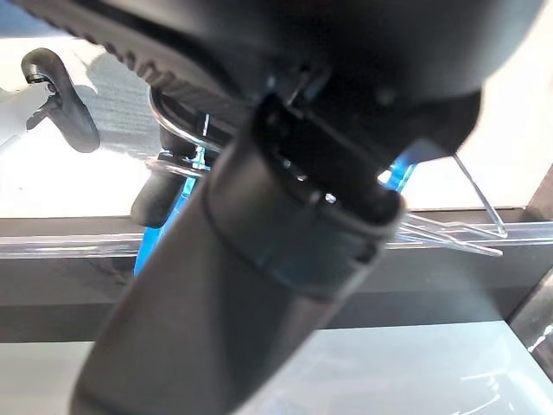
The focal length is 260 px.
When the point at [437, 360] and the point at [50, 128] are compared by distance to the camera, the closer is the point at [50, 128].
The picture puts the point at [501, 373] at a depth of 613 millimeters.
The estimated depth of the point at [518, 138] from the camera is 527 millimeters.
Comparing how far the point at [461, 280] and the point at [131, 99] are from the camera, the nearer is the point at [131, 99].
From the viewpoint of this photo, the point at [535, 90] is 469 millimeters away.
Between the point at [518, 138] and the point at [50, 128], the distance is 880 millimeters.
